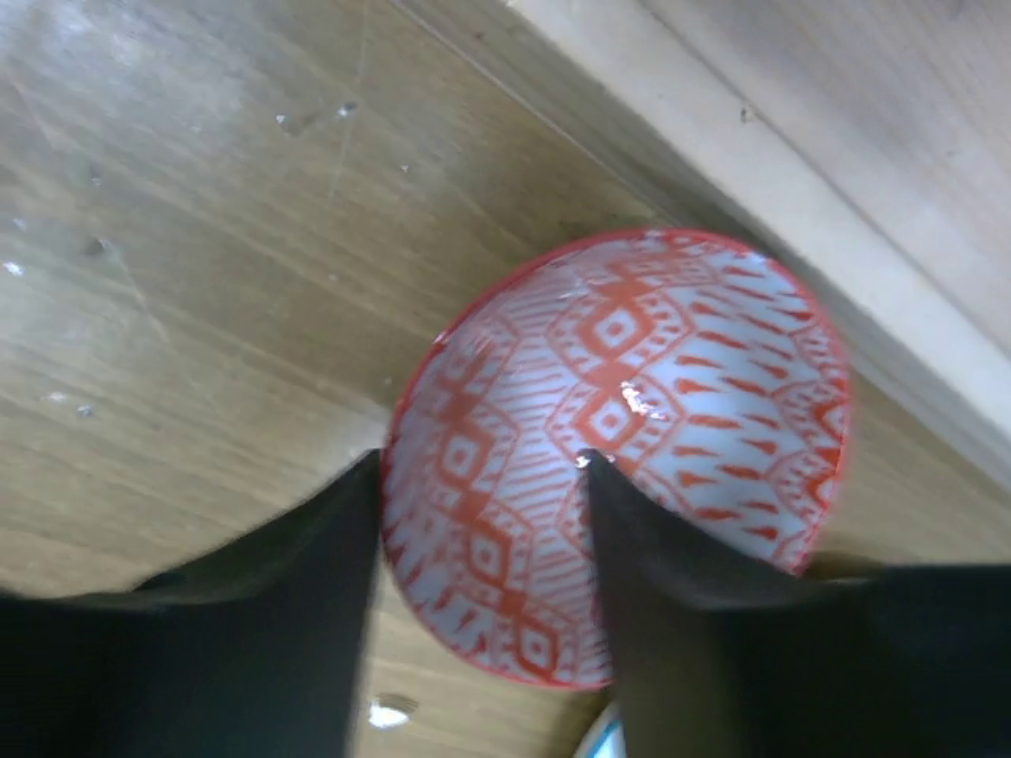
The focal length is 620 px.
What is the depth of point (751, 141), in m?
0.13
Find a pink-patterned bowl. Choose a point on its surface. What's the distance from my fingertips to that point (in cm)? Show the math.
Where the fingertips would meet: pixel (484, 464), depth ≈ 14.9 cm
Pink-patterned bowl: pixel (668, 351), depth ≈ 15.1 cm
Forward = object depth - fingertip depth = 15.1 - 14.9 = 0.2 cm
Right of the fingertips ≈ 4.5 cm
Down from the fingertips ≈ -2.7 cm
Straight-line distance = √(forward² + right² + down²) = √(0.2² + 4.5² + (-2.7)²) = 5.3 cm
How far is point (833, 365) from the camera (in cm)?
15.4
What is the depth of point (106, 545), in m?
0.17
